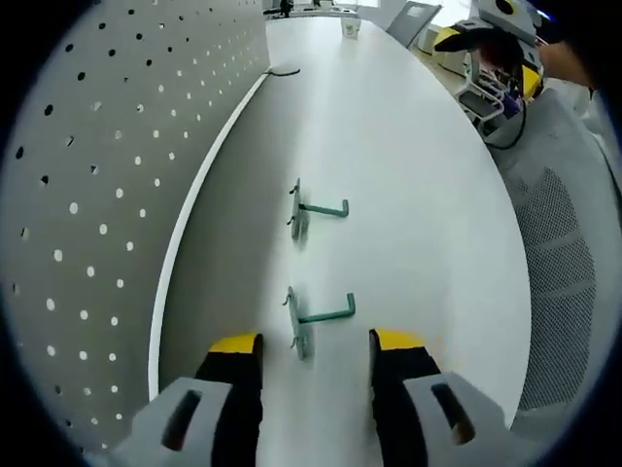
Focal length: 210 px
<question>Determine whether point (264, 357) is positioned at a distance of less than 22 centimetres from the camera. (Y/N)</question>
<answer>Y</answer>
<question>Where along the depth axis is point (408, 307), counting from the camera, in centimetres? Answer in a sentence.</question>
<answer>Measured from the camera, point (408, 307) is 12.8 centimetres away.</answer>
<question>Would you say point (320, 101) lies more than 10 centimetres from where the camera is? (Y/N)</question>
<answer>Y</answer>
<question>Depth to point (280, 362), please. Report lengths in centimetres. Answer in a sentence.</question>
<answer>The camera is separated from point (280, 362) by 11.6 centimetres.</answer>
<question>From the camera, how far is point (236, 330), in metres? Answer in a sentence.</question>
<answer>Along the camera's viewing axis, point (236, 330) is 0.124 metres out.</answer>
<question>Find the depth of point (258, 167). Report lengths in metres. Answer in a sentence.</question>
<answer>In this image, the depth of point (258, 167) is roughly 0.178 metres.</answer>
